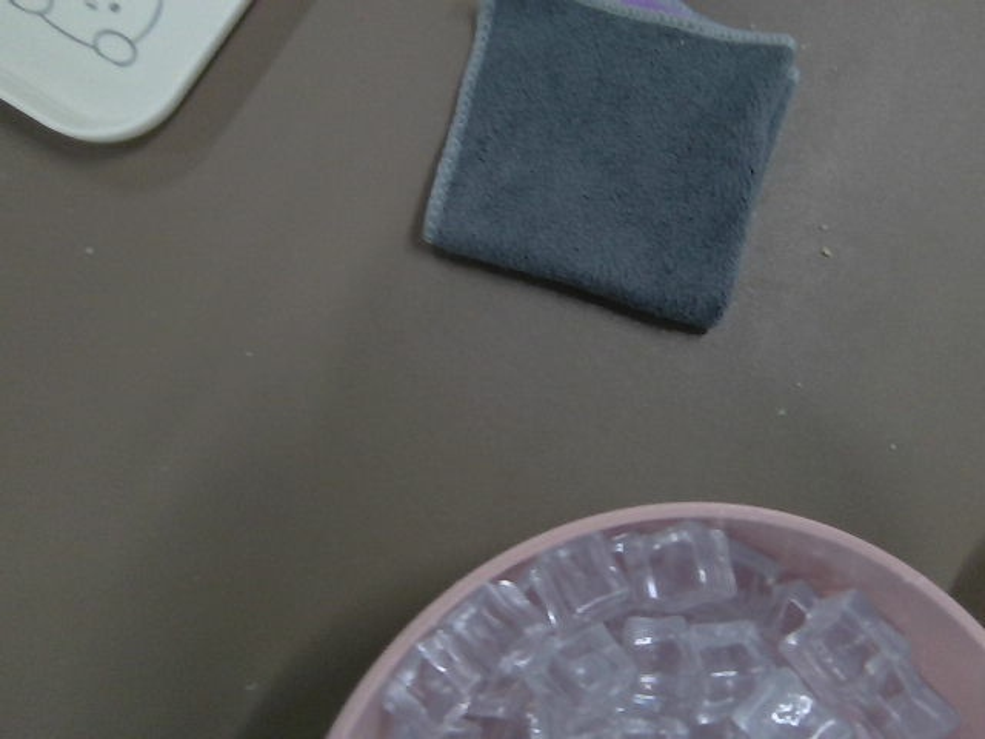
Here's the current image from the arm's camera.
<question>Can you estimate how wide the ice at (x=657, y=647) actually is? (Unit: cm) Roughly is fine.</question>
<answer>2 cm.</answer>
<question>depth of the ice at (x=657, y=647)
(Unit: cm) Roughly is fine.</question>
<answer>22 cm.</answer>
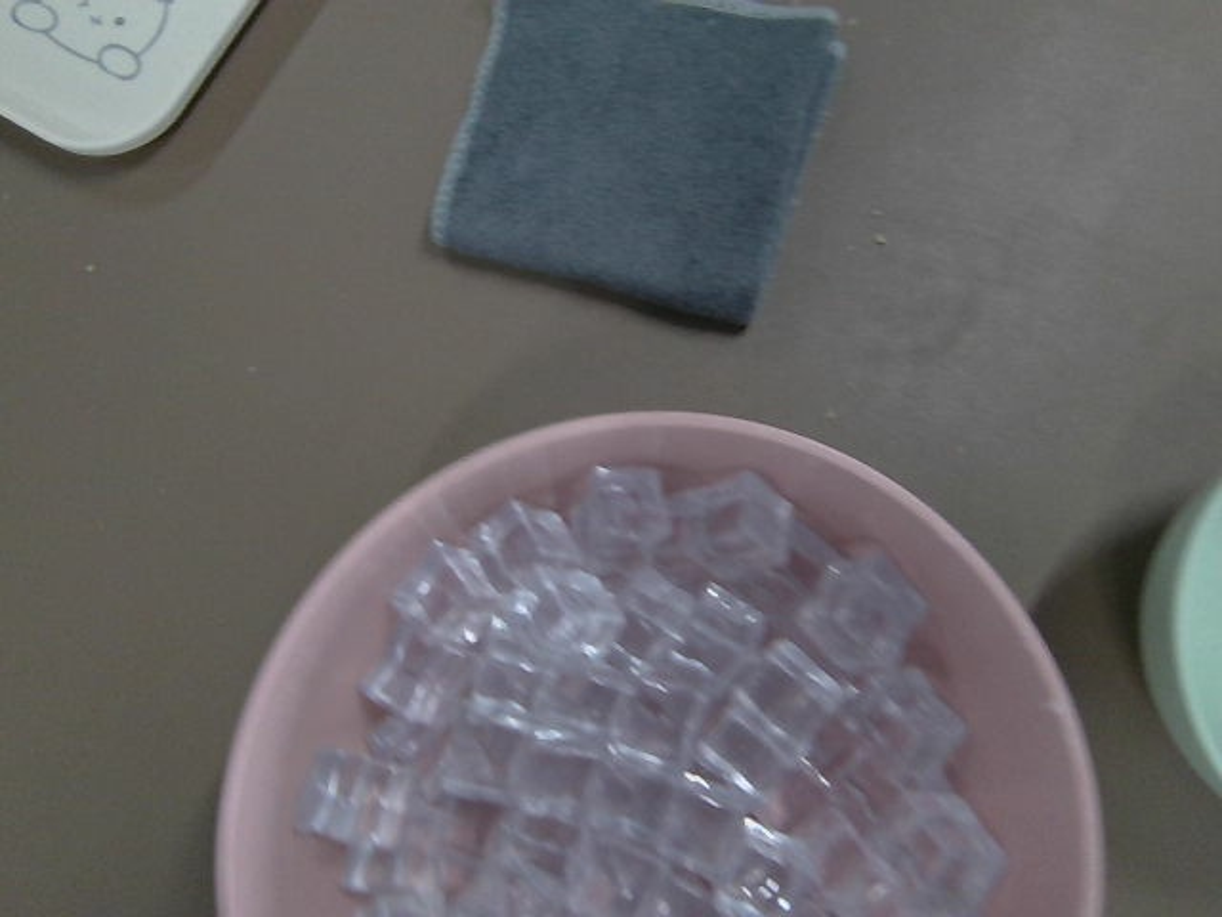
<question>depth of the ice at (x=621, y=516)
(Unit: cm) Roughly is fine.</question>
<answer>25 cm.</answer>
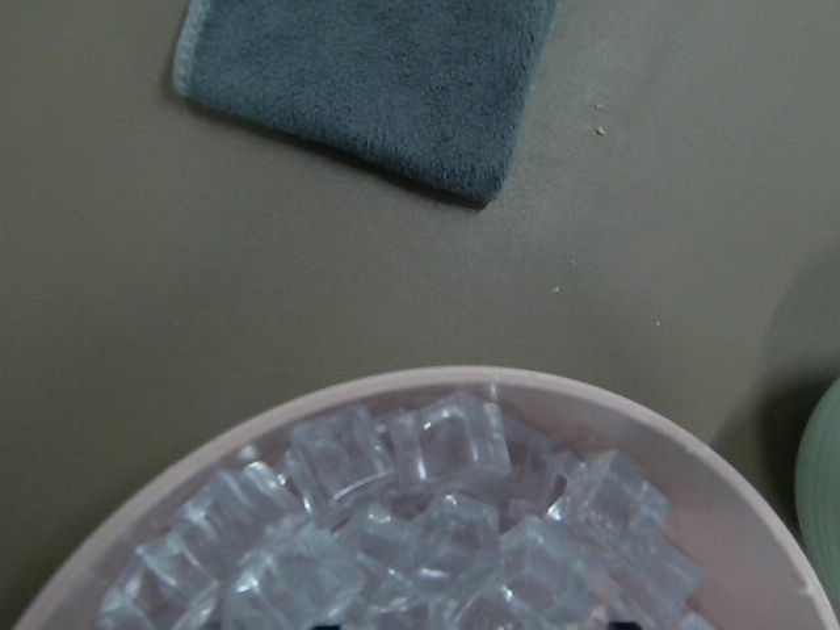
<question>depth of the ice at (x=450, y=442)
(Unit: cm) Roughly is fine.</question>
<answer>17 cm.</answer>
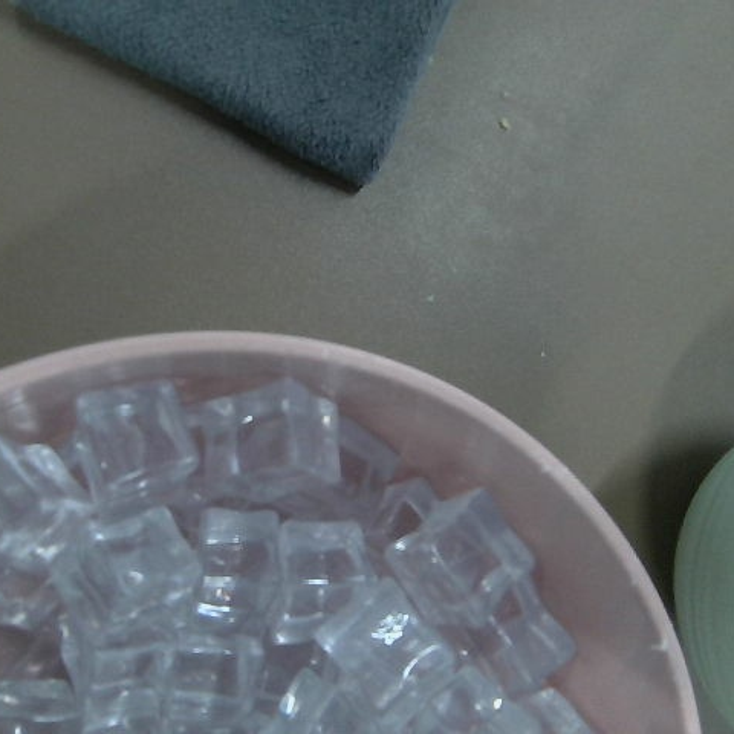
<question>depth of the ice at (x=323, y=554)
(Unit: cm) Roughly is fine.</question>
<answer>17 cm.</answer>
